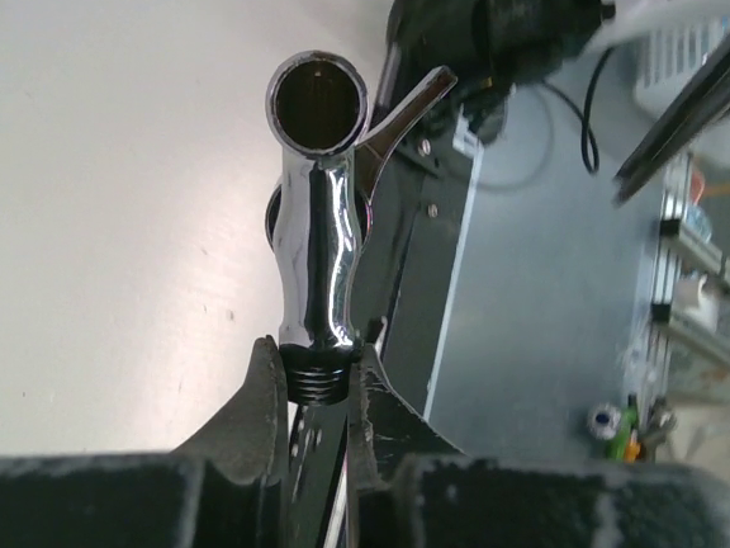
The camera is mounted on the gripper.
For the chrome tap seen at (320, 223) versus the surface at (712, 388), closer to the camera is the chrome tap seen at (320, 223).
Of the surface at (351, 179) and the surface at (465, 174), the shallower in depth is the surface at (351, 179).
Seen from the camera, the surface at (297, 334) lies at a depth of 12cm.
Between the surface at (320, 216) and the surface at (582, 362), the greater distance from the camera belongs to the surface at (582, 362).
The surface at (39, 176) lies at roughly 29cm from the camera.
